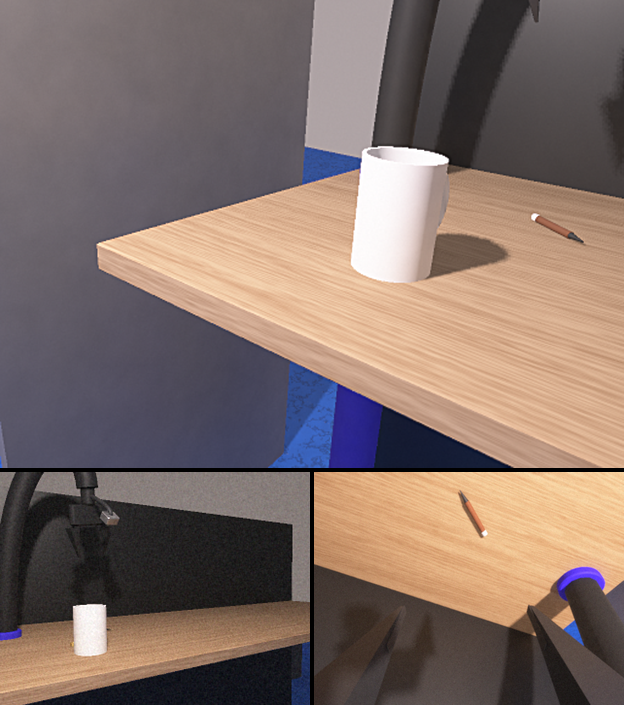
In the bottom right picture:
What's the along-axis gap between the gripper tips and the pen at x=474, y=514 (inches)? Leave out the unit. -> 9.5
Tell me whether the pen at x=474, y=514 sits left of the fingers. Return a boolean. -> false
